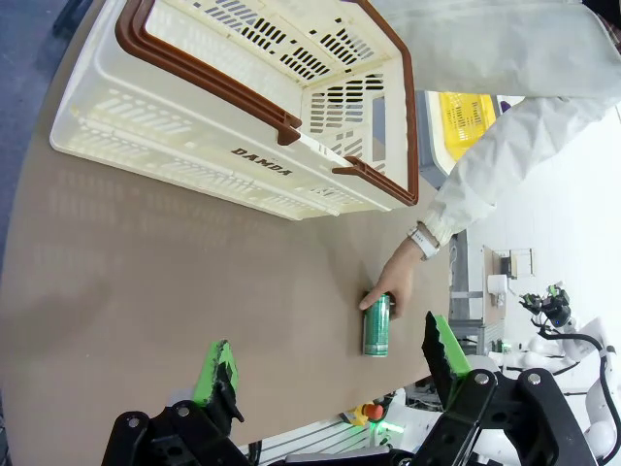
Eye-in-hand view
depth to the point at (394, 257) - 660 millimetres
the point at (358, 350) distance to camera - 671 millimetres
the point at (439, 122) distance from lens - 1265 millimetres
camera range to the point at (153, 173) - 355 millimetres
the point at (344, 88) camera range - 526 millimetres
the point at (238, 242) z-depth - 461 millimetres
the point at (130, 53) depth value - 156 millimetres
